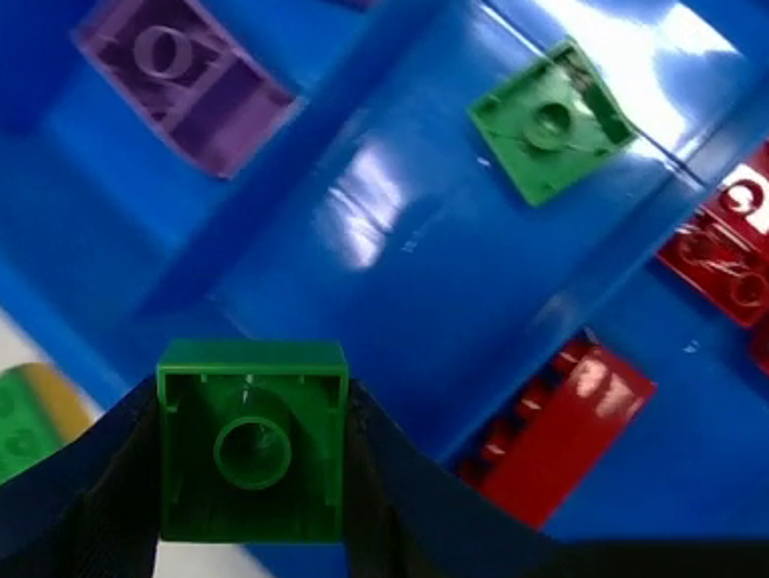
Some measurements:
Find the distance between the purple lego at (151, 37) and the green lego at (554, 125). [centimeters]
10.9cm

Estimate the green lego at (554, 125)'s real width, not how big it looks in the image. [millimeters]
31mm

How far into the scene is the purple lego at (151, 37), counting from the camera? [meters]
0.209m

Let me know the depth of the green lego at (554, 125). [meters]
0.206m

